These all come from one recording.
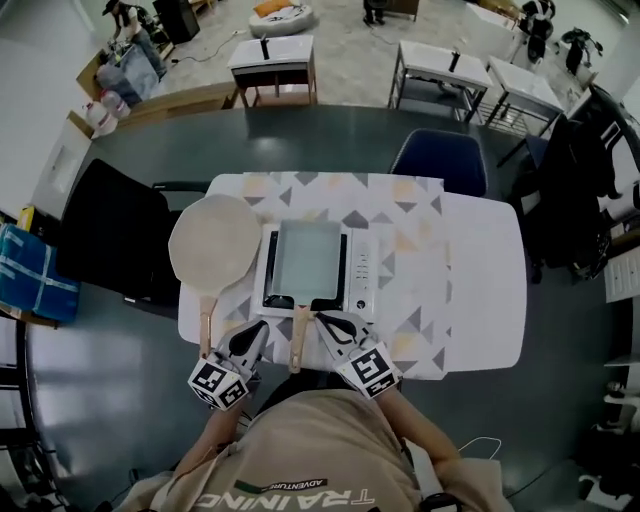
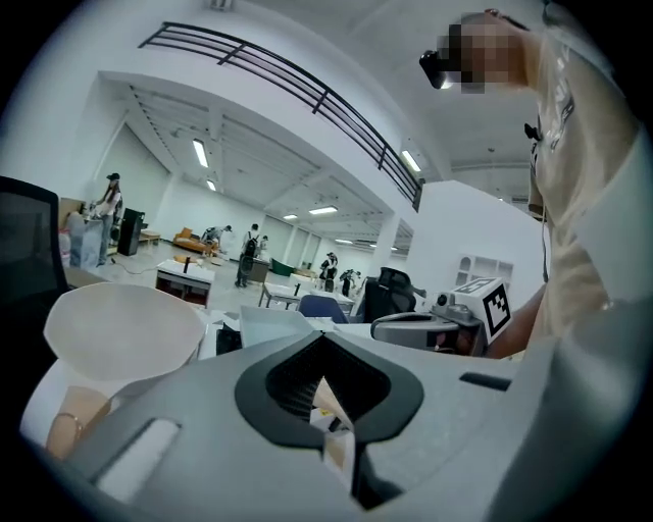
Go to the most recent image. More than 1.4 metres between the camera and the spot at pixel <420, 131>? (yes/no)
Yes
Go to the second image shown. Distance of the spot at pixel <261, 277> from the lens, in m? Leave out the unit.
4.25
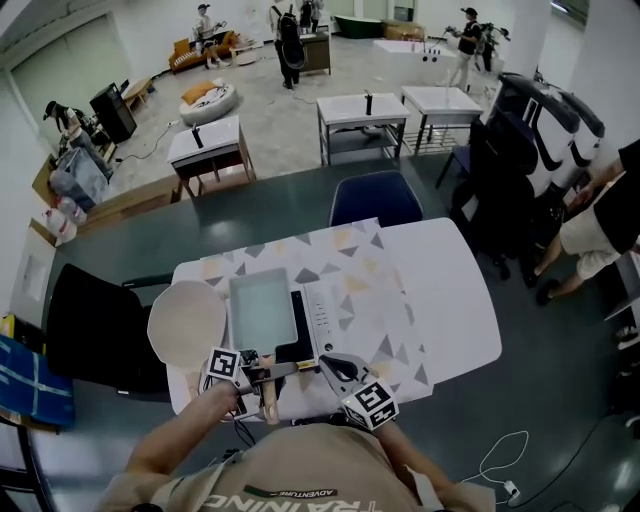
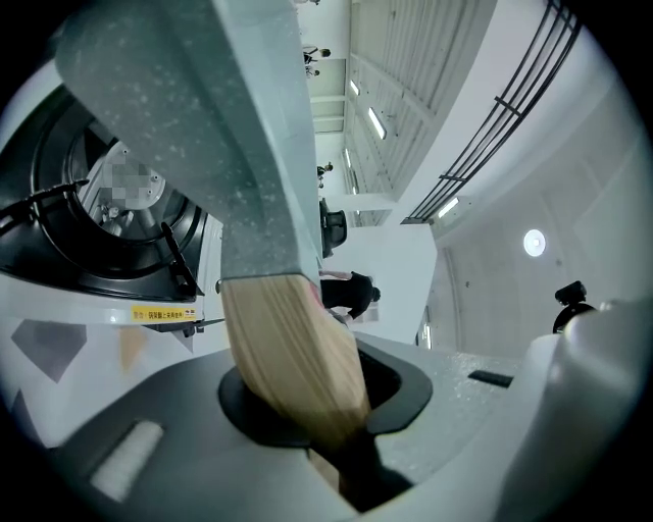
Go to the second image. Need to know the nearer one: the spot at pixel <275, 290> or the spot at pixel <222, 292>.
spot at pixel <275, 290>
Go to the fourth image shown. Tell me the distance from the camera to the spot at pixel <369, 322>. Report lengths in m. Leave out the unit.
2.86
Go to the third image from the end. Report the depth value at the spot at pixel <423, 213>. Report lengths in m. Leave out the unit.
3.06
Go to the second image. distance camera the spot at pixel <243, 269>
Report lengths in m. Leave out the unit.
3.73
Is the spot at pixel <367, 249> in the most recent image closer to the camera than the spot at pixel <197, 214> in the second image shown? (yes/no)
Yes
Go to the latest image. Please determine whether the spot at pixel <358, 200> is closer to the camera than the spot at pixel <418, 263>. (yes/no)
Yes
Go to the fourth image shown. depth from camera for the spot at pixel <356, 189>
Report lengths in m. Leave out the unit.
5.13
